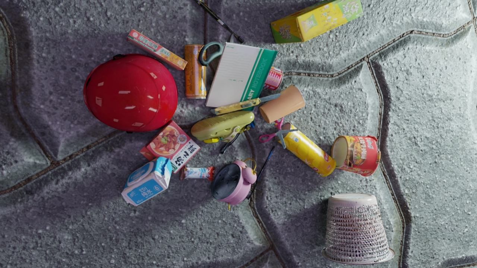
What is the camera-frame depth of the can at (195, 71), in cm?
93.9
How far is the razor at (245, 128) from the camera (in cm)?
102.8
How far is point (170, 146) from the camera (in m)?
0.934
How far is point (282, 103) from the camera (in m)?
0.994
